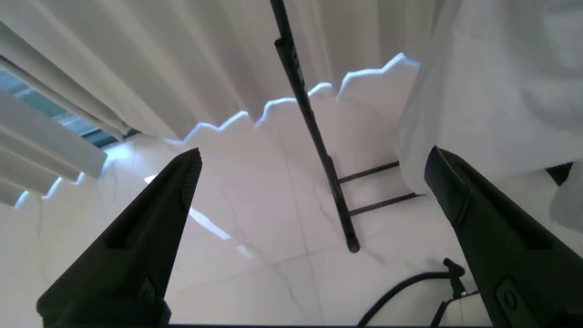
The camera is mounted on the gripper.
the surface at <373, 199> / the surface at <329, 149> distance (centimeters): 29.3
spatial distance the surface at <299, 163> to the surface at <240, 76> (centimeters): 45.4
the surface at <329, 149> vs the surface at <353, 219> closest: surface at <353, 219>
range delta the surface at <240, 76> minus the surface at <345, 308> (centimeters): 31.6
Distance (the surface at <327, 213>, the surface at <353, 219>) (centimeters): 10.1
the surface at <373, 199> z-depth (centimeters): 111.3
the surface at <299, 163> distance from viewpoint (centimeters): 127.8
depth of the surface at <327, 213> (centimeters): 113.6
